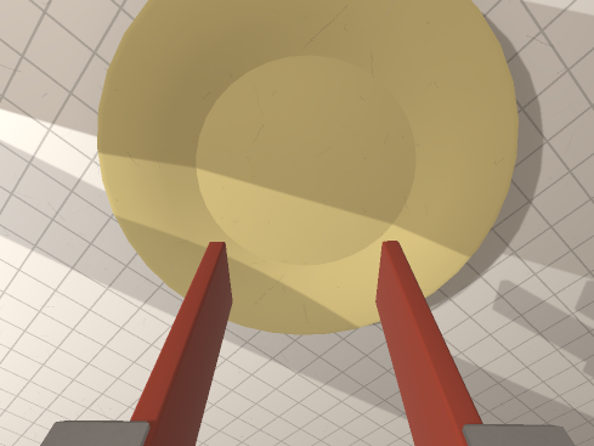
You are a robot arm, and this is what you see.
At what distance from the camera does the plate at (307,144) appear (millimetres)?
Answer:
It's about 211 millimetres away.
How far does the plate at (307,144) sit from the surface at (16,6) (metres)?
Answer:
0.163 metres
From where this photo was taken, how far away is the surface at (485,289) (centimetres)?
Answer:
It's roughly 26.8 centimetres from the lens.
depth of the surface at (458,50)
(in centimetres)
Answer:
Maybe 17.8 centimetres.
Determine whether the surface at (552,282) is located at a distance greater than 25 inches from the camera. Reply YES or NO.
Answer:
NO
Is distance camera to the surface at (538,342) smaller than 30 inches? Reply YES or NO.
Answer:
YES
